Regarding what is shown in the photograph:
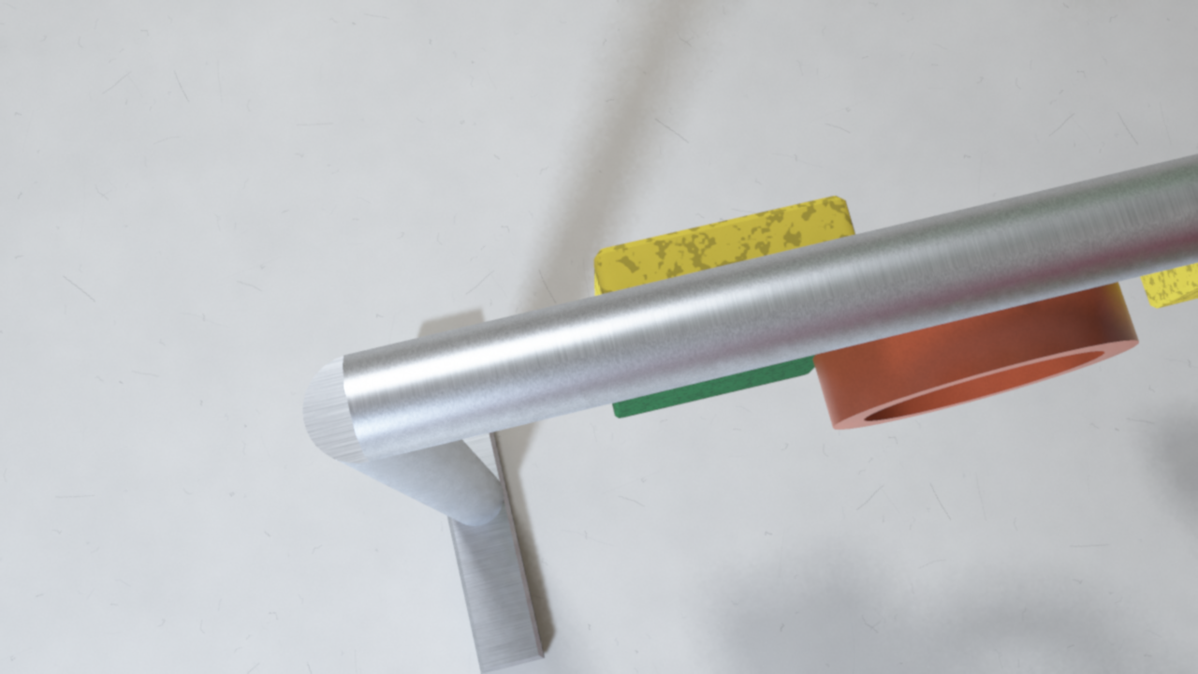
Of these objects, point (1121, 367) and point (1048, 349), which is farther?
point (1121, 367)

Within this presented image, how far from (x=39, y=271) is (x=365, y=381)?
0.400 m

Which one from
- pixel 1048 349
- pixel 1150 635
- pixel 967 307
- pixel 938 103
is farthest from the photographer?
pixel 938 103

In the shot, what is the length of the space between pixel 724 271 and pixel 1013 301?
72mm

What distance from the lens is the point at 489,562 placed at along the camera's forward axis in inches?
22.64

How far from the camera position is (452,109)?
63.4cm

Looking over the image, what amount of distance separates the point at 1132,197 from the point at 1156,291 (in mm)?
202

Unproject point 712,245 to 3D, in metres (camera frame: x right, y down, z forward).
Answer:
(0.031, -0.025, 0.330)

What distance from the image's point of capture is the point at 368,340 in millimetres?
609

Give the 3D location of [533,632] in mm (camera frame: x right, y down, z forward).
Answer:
(-31, 137, 568)

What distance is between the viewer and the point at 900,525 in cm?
59.0

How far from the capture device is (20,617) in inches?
22.91

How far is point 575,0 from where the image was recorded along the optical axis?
0.646 meters

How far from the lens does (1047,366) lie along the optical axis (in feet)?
1.351

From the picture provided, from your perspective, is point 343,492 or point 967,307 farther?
point 343,492

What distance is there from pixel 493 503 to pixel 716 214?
7.48 inches

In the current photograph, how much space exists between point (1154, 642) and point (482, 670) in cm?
31.6

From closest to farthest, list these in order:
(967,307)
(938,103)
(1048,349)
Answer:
(967,307), (1048,349), (938,103)

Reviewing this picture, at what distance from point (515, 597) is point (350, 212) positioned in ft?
0.691

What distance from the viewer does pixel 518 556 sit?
22.70 inches

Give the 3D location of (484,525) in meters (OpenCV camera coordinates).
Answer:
(-0.054, 0.089, 0.579)

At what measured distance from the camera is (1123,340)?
355mm

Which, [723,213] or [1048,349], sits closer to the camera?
[1048,349]
